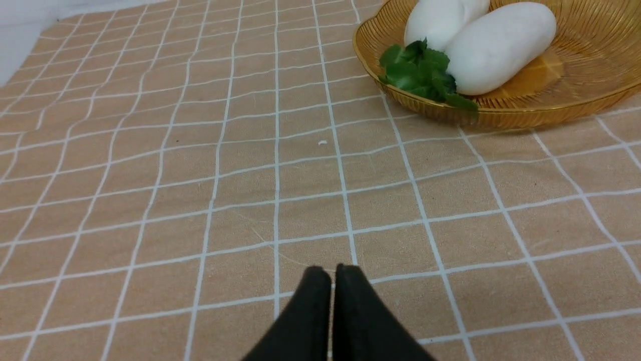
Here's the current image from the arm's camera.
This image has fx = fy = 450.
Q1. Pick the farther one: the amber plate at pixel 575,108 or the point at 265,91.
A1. the point at 265,91

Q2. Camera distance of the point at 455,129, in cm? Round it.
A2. about 35cm

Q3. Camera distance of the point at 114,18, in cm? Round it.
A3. about 65cm

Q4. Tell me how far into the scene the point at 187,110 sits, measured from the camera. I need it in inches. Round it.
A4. about 17in

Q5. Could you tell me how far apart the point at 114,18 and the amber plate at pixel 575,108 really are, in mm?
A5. about 609mm

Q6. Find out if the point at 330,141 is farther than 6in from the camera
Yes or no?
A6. yes

